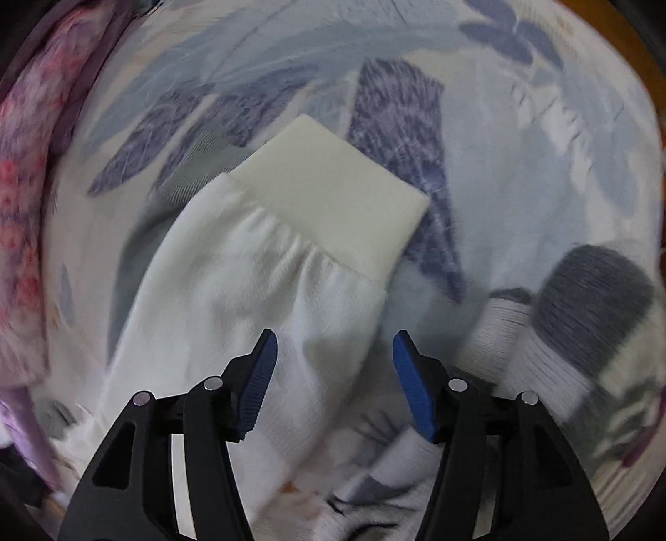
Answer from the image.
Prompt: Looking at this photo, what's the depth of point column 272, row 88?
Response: Roughly 197 mm.

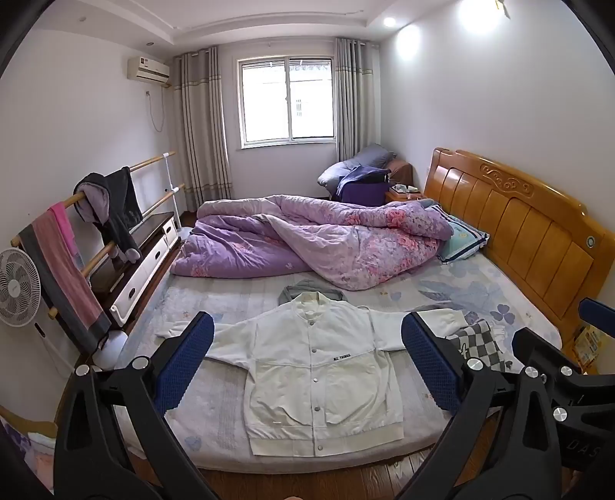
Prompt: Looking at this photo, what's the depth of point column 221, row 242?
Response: Roughly 1389 mm.

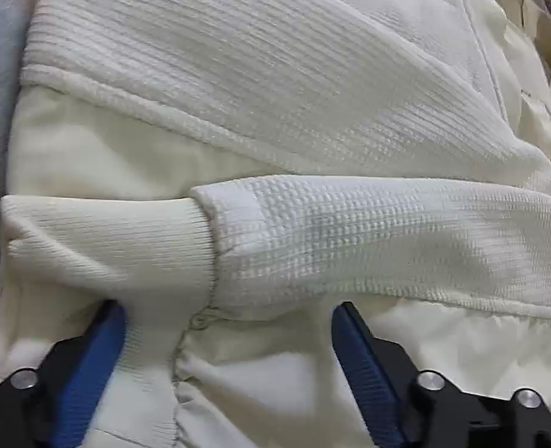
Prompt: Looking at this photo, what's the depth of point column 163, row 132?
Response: Roughly 106 mm.

